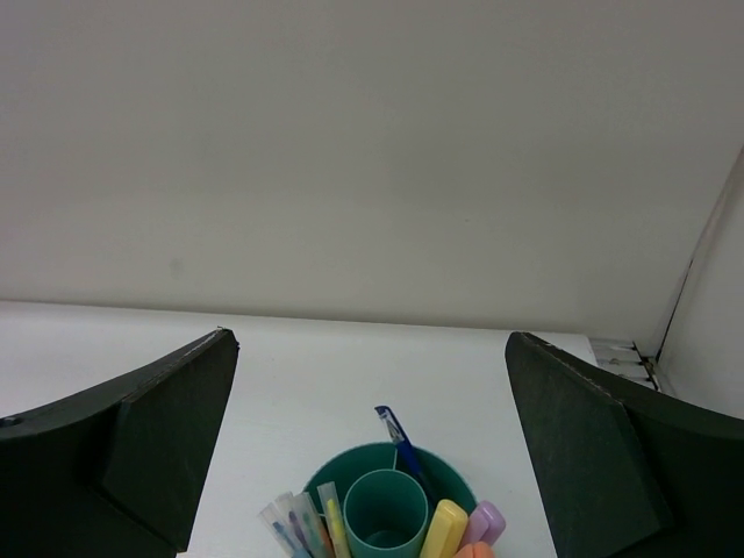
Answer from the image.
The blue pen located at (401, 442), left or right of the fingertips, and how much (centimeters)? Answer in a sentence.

The side offset from the fingertips to the blue pen located at (401, 442) works out to 2.9 centimeters right.

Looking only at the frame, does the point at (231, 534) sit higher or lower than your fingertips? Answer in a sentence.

In the frame, the point at (231, 534) appears lower than the fingertips.

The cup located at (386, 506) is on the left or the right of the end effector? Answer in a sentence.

With the gripper as reference, the cup located at (386, 506) sits to the right.

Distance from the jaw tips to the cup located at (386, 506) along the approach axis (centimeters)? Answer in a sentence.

Depth-wise, along the approach, the cup located at (386, 506) lies in front of the fingers by 2.3 centimeters.

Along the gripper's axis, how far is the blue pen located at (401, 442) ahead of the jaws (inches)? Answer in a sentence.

The approach-axis offset between the TCP and the blue pen located at (401, 442) is 2.8 inches.

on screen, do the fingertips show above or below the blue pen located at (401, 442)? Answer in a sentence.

In the photo, the fingertips are above the blue pen located at (401, 442).

